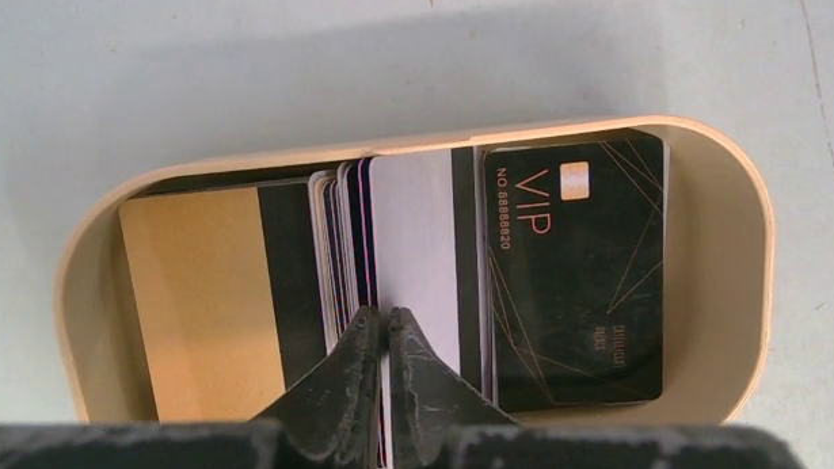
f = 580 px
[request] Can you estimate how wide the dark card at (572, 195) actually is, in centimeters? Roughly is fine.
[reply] That'd be about 5 centimeters.
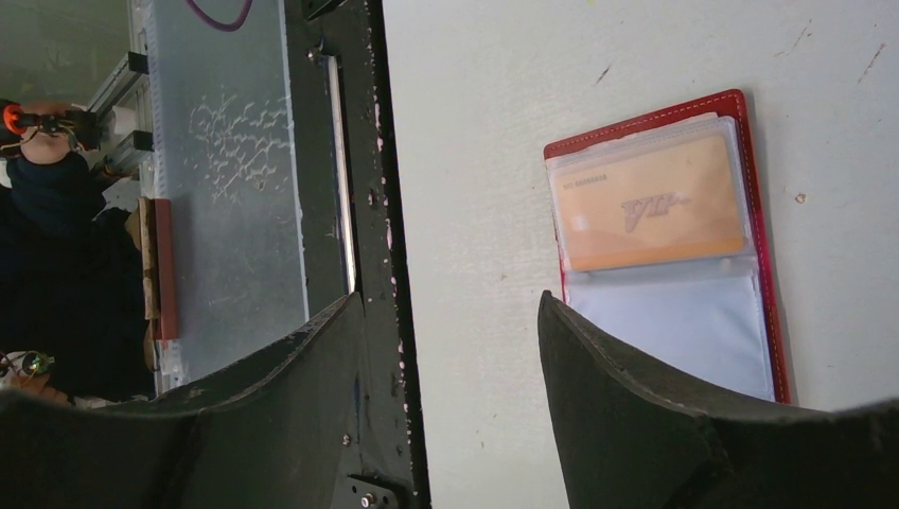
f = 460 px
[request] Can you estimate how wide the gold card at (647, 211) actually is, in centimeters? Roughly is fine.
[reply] That'd be about 6 centimeters.
